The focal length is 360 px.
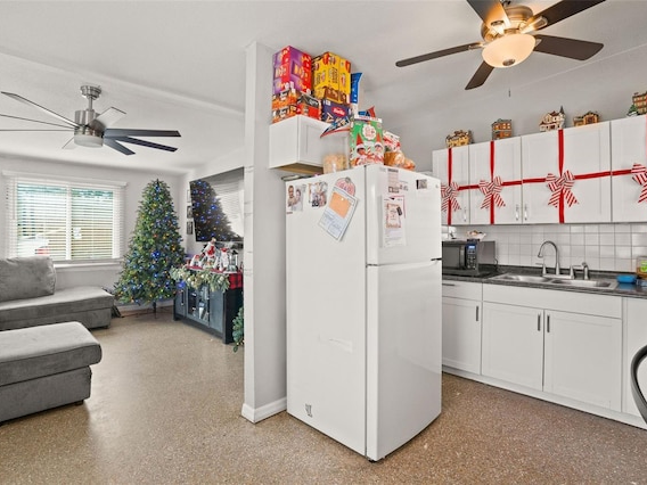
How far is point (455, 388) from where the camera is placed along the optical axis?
9.46 feet

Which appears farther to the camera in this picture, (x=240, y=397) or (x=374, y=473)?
(x=240, y=397)

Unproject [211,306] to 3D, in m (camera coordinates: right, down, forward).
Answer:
(-1.43, 0.82, 4.67)

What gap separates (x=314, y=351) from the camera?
2.25 metres

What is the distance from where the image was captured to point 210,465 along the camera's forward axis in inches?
77.5

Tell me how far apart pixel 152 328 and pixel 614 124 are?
17.9 feet

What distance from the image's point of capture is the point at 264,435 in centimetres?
225

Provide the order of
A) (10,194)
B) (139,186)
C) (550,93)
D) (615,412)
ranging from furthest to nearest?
(139,186)
(10,194)
(550,93)
(615,412)

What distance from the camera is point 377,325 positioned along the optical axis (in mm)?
1905

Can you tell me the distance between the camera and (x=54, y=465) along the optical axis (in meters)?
1.99

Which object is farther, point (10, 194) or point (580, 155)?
point (10, 194)

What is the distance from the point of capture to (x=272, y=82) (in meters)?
2.55

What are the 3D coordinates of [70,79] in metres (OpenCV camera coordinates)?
(-1.98, -1.27, 2.87)

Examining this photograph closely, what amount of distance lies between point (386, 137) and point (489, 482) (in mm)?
1973

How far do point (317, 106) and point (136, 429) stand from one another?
242 cm

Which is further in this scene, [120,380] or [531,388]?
[120,380]

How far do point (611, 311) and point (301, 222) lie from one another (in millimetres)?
2094

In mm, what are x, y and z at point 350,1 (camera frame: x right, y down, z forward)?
(151, -1356, 2043)

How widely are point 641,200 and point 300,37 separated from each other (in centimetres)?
258

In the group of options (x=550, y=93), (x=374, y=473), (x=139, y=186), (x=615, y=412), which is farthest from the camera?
(x=139, y=186)

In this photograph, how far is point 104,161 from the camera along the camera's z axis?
548 cm

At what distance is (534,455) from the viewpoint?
6.56 ft

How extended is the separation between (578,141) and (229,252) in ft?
12.7
